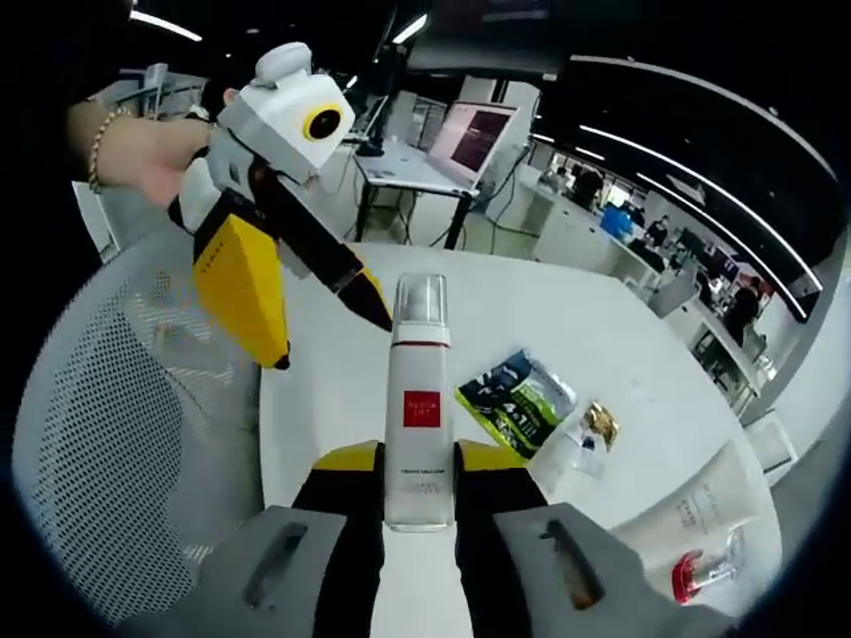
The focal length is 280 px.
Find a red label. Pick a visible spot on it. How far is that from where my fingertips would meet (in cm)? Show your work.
Where the fingertips would meet: pixel (445, 434), depth ≈ 12.8 cm
Red label: pixel (420, 404), depth ≈ 11.1 cm
Forward = object depth - fingertip depth = 11.1 - 12.8 = -1.7 cm
Right of the fingertips ≈ -1.2 cm
Down from the fingertips ≈ -2.1 cm
Distance = √(forward² + right² + down²) = √((-1.7)² + (-1.2)² + (-2.1)²) = 3.0 cm
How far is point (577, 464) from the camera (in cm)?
26.2
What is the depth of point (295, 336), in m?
0.31
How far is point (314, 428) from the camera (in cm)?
23.4
